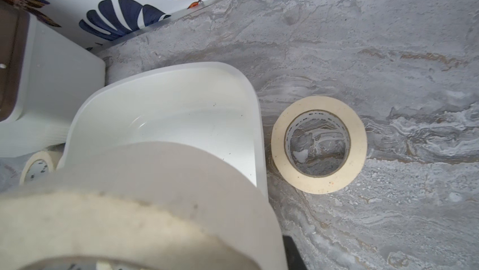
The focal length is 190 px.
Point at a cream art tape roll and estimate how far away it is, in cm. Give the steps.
Pixel: (326, 108)
Opposite edges: (319, 96), (319, 193)
Size in the image = 193 − 96 = 97 px
Actual size ≈ 11.5 cm
Depth = focal length × actual size ÷ size in the image = 190 × 11.5 ÷ 97 = 22.5 cm
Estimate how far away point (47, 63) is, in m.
0.34
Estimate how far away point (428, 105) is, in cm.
24.0
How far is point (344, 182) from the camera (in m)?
0.22
